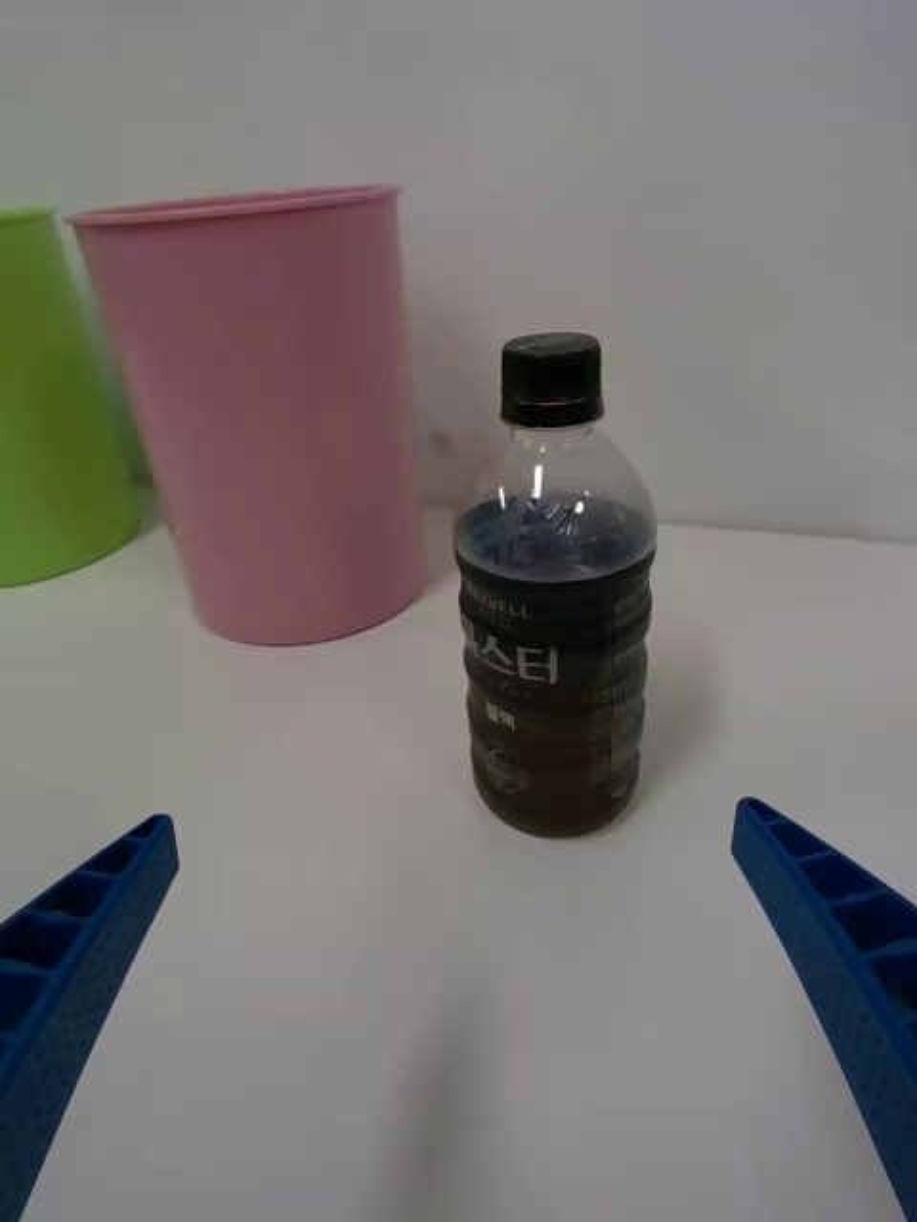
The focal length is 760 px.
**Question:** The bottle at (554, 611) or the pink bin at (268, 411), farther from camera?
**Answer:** the pink bin

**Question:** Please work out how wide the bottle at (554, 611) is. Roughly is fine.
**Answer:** 6 centimetres

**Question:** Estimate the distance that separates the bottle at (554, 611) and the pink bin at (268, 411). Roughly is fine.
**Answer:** 19 centimetres

